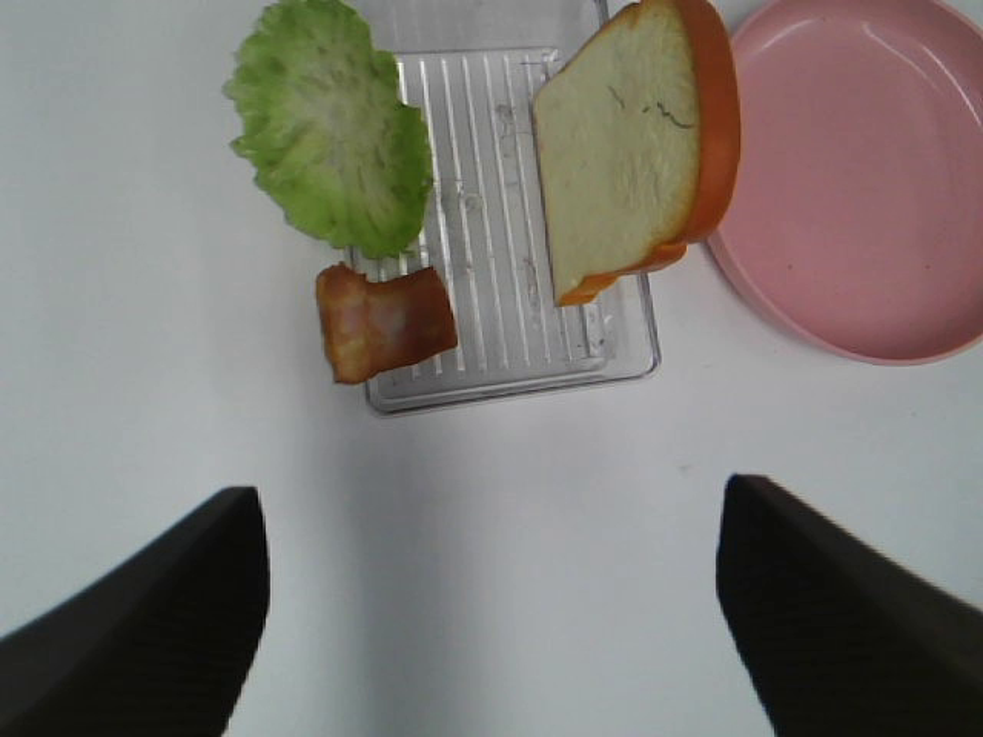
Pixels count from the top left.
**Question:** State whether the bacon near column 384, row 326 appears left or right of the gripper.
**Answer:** The side of the gripper that the bacon near column 384, row 326 is on is the left.

